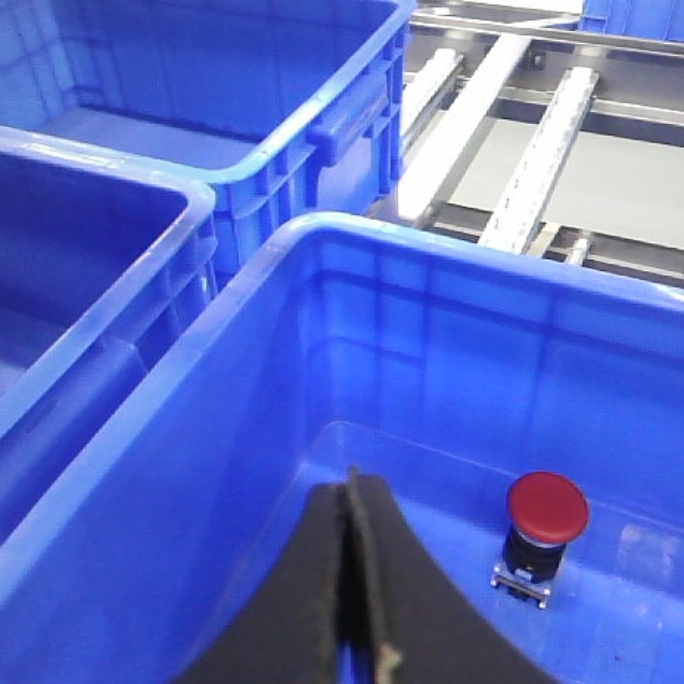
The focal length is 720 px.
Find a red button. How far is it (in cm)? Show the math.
Position in the image: (547, 504)
Edges: (532, 539), (562, 478)
Size in the image = √((562 − 532)² + (539 − 478)²) = 68 px
Physical size ≈ 3.5 cm
Depth = focal length × physical size / size in the image = 720 × 3.5 / 68 = 37.1 cm
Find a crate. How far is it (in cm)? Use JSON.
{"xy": [271, 99], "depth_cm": 74.1}
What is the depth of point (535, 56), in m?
0.95
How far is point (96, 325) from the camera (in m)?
0.34
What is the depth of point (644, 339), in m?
0.35
